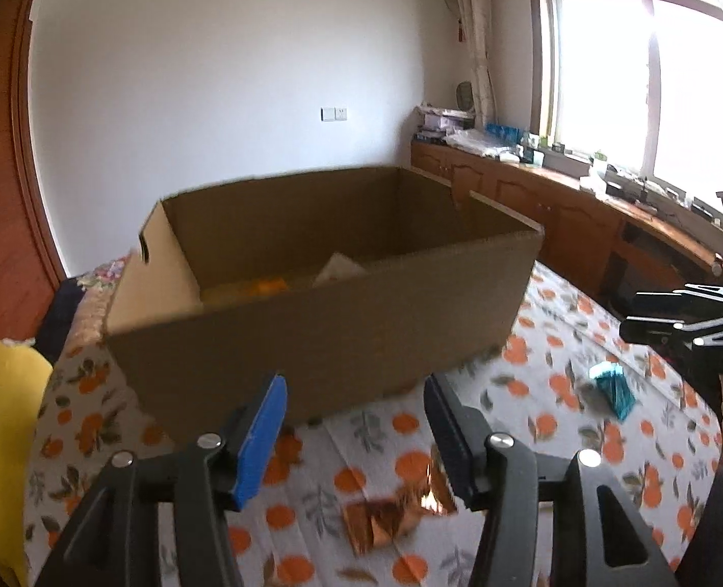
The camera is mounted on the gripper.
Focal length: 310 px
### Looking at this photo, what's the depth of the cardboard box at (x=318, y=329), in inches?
about 6.4 inches

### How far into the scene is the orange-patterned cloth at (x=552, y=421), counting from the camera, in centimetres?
about 21.0 centimetres

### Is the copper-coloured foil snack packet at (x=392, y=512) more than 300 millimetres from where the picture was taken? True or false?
false

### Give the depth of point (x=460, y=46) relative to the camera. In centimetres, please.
about 173.8 centimetres

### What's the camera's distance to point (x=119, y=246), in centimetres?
about 153.9 centimetres

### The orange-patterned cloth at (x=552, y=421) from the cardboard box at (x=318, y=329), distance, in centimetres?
about 20.8 centimetres

